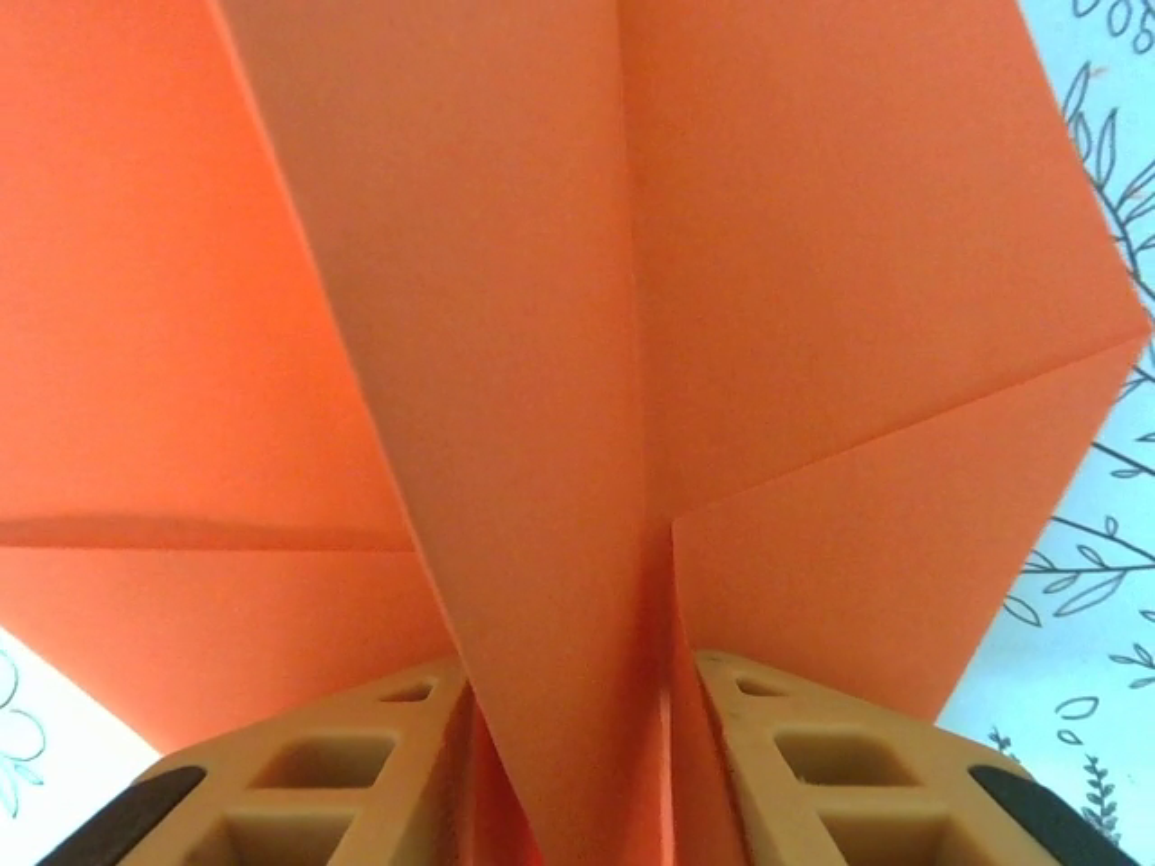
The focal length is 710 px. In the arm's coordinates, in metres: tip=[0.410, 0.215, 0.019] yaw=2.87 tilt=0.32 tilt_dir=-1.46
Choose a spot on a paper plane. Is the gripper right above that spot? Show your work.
Paper plane: pixel (596, 325)
Going straight down, the gripper lands at: (583, 690)
Error right in the image ≈ 0.003 m
Error up in the image ≈ 0.048 m
Image right, in the arm's axes = (cos(yaw), sin(yaw)) = (cos(2.87), sin(2.87)) = (-0.963, 0.268)
Image up, in the arm's axes = (-sin(yaw), cos(yaw)) = (-0.268, -0.963)
Move = error right × image right + error up × image up = 0.003 × (-0.963, 0.268) + 0.048 × (-0.268, -0.963) = (-0.016, -0.045) m
New position = tip + move = (0.410, 0.215) + (-0.016, -0.045) = (0.394, 0.170) m
Length of the move = √((-0.016)² + (-0.045)²) = 0.048 m
Lined up (within 0.02 m)? 0.048 ≥ 0.02, so no
